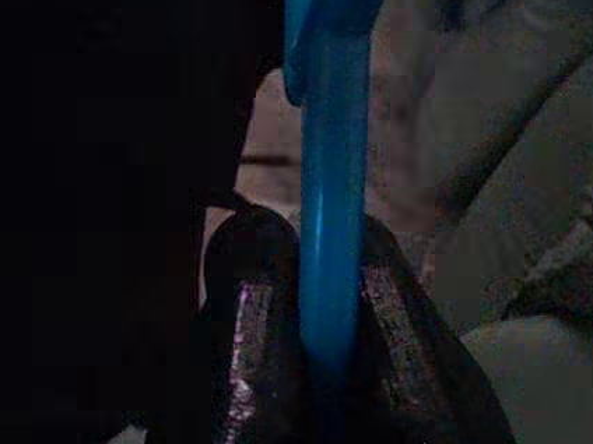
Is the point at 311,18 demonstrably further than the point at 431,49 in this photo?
No

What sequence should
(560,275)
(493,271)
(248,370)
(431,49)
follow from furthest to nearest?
(431,49), (493,271), (560,275), (248,370)

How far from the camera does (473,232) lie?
1.802ft

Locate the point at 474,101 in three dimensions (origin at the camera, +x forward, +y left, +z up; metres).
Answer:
(0.583, -0.180, 0.123)

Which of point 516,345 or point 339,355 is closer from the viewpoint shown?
point 339,355

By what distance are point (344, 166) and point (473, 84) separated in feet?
1.86

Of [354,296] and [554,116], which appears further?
[554,116]

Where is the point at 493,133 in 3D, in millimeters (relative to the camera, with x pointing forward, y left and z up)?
(554, -188, 85)

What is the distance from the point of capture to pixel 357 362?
0.07 meters

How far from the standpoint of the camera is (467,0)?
0.59 metres

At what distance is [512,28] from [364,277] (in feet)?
1.68

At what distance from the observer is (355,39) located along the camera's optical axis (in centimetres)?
6.7

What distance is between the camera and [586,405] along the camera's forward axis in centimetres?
35.5

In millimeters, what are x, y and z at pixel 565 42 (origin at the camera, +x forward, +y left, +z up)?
(442, -206, 138)

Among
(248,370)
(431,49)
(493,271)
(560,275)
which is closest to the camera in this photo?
(248,370)

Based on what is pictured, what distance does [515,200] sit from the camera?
458 millimetres

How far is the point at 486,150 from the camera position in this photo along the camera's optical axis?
0.57m

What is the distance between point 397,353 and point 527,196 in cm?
40.5

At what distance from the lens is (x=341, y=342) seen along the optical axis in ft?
0.22

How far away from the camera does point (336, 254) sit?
6.5 centimetres

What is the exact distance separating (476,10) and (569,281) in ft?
1.13

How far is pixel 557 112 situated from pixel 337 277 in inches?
15.32
